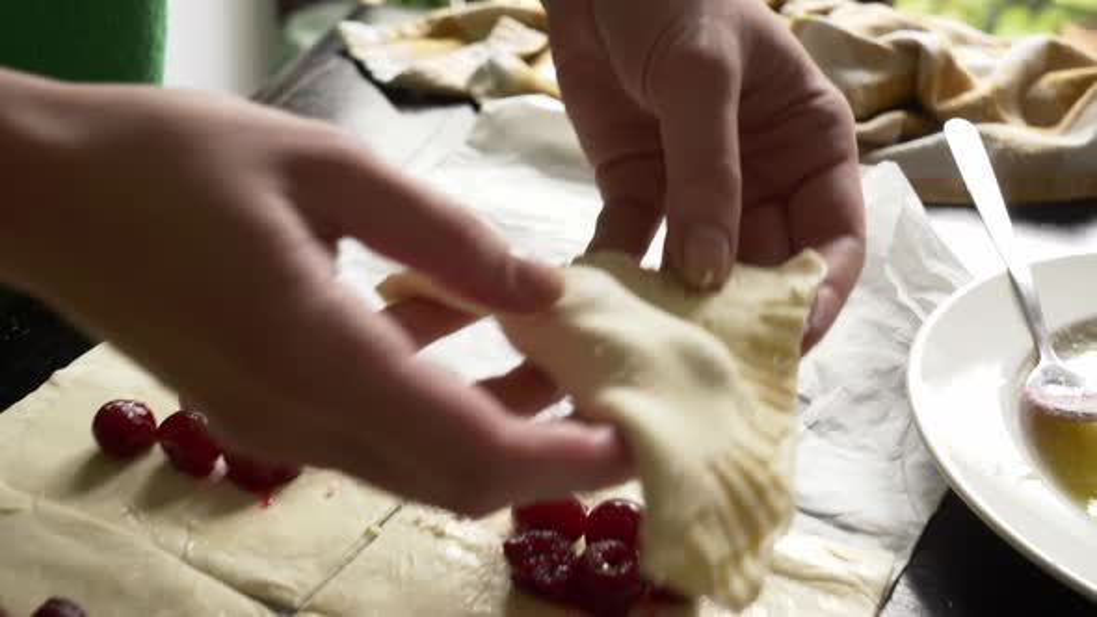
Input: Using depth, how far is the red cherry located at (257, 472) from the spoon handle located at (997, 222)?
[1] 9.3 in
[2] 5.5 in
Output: [1] 9.3 in
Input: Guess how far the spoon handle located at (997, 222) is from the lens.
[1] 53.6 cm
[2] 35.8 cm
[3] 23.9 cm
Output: [1] 53.6 cm
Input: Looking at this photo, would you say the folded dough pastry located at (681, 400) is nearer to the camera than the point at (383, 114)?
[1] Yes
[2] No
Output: [1] Yes
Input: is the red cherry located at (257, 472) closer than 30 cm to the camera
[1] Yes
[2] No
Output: [2] No
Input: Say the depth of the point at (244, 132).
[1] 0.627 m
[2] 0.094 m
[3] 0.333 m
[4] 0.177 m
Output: [3] 0.333 m
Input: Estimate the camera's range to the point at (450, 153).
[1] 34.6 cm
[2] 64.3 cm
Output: [2] 64.3 cm
